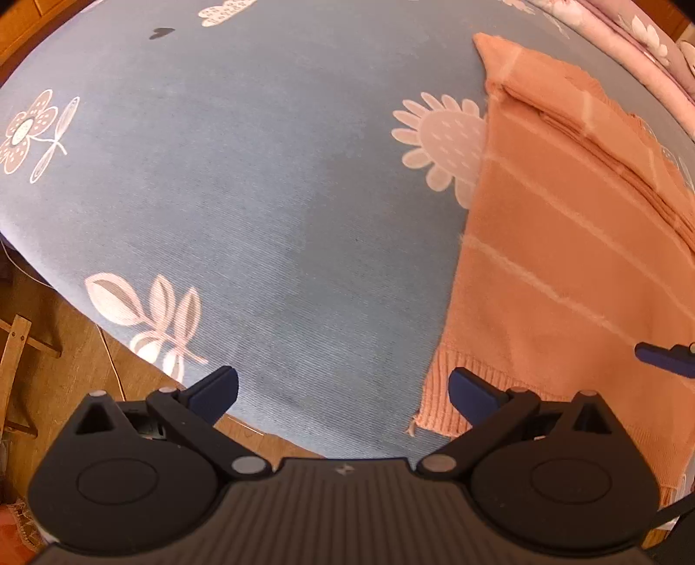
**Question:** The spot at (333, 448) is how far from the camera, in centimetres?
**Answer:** It's 18.6 cm away.

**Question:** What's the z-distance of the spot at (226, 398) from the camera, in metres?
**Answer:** I'd estimate 0.123 m.

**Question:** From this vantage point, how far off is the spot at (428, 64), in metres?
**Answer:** Roughly 0.290 m.

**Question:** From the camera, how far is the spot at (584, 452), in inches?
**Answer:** Maybe 2.1 in.

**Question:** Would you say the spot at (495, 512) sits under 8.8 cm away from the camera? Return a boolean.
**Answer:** true

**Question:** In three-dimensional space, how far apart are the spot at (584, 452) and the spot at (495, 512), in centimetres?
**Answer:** I'd say 3.0 cm.

